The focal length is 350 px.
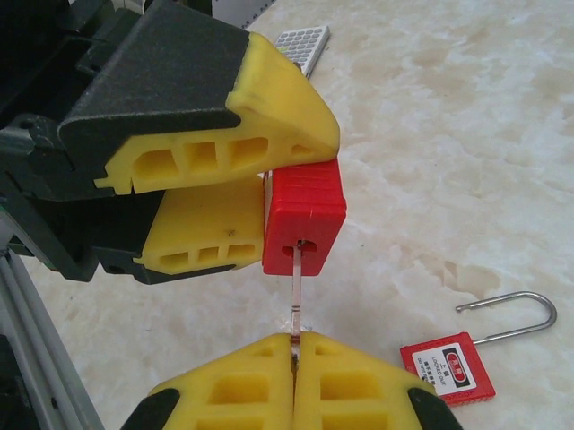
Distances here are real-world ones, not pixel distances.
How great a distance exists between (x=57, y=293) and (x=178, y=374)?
21.6 centimetres

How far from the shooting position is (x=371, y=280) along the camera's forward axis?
11.30 inches

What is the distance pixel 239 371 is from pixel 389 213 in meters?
0.27

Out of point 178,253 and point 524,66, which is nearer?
point 178,253

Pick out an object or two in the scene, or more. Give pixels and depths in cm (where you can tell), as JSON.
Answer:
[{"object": "lock", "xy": [303, 210], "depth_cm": 9.4}, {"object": "key", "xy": [295, 296]}]

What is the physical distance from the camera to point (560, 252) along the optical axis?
0.25 meters

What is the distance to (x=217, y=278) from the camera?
344 millimetres

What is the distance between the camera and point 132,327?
0.35 meters

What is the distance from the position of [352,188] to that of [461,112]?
13.4 centimetres

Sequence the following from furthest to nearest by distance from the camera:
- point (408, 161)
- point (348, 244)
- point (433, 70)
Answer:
point (433, 70)
point (408, 161)
point (348, 244)

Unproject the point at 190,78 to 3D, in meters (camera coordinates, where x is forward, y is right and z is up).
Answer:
(0.084, -0.023, 0.034)

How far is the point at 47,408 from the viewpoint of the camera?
336mm

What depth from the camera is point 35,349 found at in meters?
0.40

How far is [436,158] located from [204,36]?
0.934ft

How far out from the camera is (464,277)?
0.863ft

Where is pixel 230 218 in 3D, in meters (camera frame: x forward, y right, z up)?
(0.130, -0.021, 0.000)

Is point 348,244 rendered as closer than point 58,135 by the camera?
No

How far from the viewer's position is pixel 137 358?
326 mm
